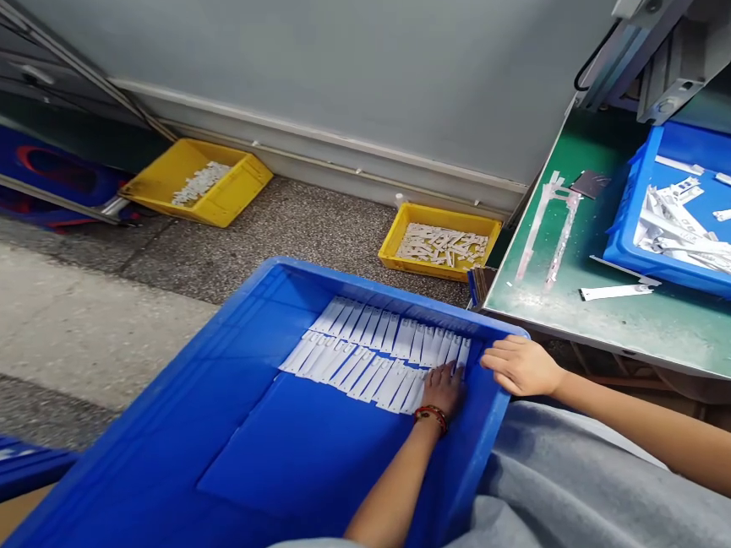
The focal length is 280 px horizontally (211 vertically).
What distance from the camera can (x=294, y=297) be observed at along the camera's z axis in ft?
1.91

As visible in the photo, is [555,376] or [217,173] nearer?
[555,376]

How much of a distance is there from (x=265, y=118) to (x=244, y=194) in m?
0.63

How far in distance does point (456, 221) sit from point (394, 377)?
1.04 metres

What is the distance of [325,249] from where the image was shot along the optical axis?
61.15 inches

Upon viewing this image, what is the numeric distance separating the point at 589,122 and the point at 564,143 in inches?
4.33

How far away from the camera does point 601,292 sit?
32.0cm

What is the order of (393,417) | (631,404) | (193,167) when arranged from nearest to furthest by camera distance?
(631,404) → (393,417) → (193,167)

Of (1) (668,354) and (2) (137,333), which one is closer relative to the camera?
(1) (668,354)

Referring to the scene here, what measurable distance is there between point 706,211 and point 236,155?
1.98 m

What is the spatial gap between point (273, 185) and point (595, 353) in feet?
6.45

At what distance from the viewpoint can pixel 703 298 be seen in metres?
0.28

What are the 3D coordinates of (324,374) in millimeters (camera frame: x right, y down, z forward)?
(-77, 276, 633)

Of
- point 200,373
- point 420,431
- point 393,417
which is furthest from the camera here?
point 393,417

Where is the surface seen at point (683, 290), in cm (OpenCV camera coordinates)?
(46.8, 3.4, 29.0)

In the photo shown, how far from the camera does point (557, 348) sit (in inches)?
39.99

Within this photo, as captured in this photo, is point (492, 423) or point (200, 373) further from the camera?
point (200, 373)

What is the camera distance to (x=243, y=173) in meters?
1.70

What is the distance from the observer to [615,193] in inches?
14.91

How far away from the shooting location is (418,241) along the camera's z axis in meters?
1.41

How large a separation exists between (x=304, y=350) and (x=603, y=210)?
698mm

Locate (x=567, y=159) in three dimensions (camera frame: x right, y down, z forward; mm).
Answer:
(368, -290, 427)

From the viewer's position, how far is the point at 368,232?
153.1cm
